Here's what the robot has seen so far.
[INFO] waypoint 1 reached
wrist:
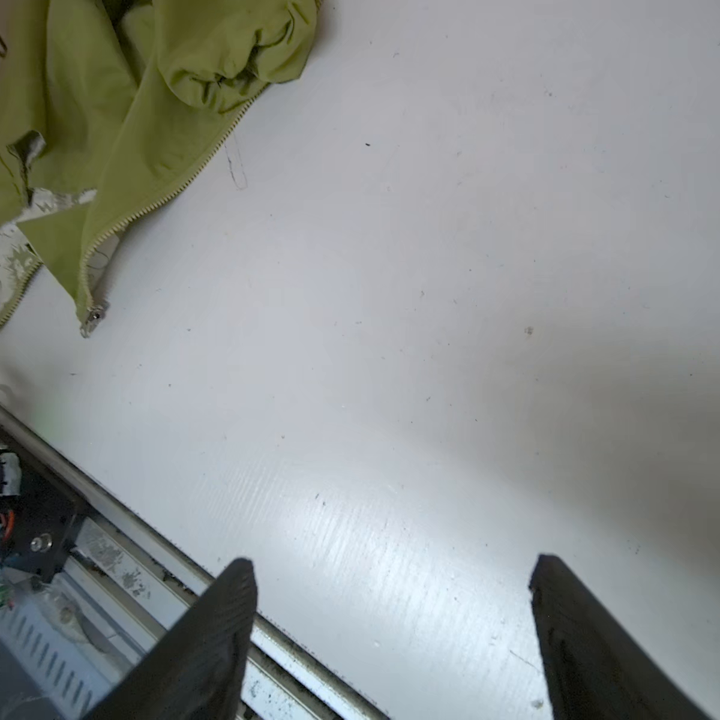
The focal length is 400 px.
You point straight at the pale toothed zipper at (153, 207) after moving 22.0 cm left and 3.1 cm up.
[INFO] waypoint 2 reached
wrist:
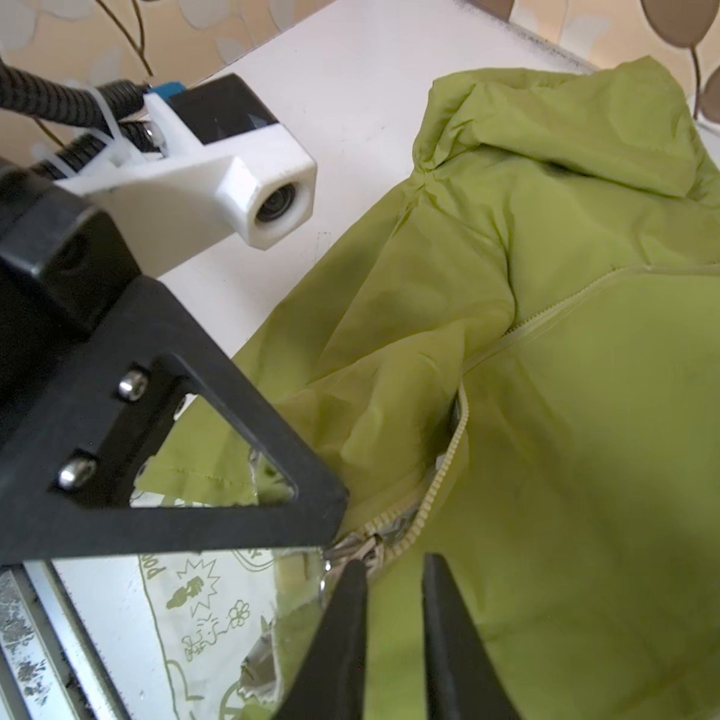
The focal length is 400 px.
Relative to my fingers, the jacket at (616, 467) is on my right.
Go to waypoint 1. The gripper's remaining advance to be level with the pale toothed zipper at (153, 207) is 33.0 cm.
